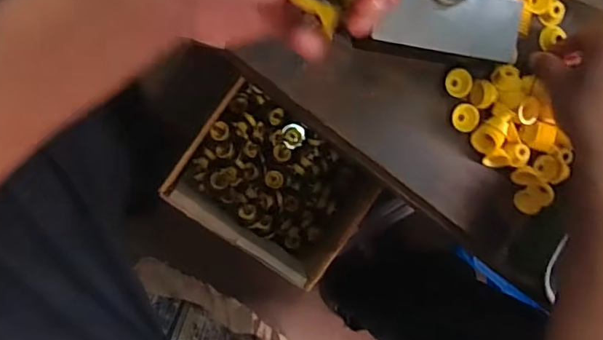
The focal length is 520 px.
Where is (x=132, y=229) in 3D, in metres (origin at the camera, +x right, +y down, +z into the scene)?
(-0.277, 0.098, 0.855)

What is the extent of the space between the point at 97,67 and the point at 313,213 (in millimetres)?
517

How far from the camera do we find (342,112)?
454mm

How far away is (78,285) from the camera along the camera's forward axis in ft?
1.24

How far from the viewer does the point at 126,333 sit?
1.304ft

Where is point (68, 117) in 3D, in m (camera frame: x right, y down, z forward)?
(-0.119, -0.027, 0.266)

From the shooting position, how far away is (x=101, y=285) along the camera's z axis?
387 millimetres

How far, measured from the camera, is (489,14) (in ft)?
1.40

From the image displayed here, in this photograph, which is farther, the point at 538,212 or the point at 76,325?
the point at 538,212

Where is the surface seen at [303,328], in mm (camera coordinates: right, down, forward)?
(4, 272, 898)

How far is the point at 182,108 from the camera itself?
0.84 meters

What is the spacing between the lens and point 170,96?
81.9cm

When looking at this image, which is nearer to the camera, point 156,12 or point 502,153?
point 156,12

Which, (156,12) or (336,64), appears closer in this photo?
(156,12)

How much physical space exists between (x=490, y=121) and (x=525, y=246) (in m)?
0.12

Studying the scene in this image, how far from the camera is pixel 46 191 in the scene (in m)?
0.36

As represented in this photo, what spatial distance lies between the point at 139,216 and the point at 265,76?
0.49 meters

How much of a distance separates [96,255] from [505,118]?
14.10 inches

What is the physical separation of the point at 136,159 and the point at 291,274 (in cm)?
32.2

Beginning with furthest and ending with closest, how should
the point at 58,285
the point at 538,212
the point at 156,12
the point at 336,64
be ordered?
the point at 538,212 → the point at 336,64 → the point at 58,285 → the point at 156,12

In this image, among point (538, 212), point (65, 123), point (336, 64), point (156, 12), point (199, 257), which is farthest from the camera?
point (199, 257)

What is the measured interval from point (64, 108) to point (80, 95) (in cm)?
1.1

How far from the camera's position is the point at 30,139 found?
0.27 m
